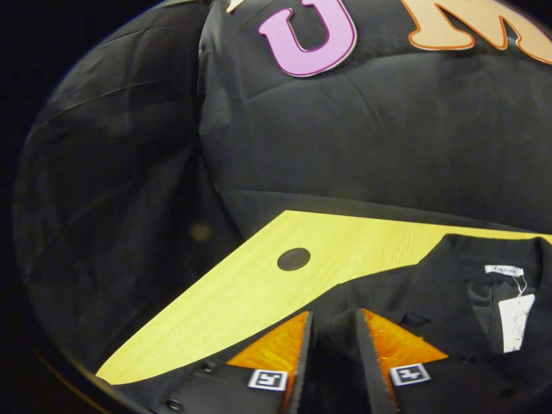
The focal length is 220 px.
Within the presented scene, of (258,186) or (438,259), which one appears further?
(258,186)

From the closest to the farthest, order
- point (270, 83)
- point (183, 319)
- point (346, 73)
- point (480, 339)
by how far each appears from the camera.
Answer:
point (480, 339) < point (183, 319) < point (346, 73) < point (270, 83)

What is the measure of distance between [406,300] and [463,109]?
31.9 centimetres

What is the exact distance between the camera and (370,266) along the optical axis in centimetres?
22.9

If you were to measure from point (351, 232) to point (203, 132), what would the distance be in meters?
0.721

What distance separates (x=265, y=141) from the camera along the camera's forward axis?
571 mm

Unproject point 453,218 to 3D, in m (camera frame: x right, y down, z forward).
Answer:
(0.307, 0.011, 0.295)

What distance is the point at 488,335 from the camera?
0.079 meters

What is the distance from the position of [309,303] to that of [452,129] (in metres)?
0.346

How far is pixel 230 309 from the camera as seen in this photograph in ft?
0.743

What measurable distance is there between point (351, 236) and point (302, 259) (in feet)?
0.269

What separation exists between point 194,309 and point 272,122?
485 millimetres

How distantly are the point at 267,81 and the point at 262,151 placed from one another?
0.221m

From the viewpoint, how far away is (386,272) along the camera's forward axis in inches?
7.96

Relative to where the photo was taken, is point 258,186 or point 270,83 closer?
point 270,83

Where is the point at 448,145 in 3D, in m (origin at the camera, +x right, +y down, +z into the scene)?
(0.259, -0.123, 0.258)

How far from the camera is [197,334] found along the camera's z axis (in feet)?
0.651

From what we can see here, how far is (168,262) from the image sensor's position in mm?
700

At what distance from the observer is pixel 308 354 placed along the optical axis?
80 mm

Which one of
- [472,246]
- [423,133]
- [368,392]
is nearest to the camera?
[368,392]

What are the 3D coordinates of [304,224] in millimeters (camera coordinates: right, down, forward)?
(51, 33, 388)

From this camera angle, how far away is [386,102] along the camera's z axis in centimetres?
30.5

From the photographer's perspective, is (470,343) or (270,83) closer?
(470,343)
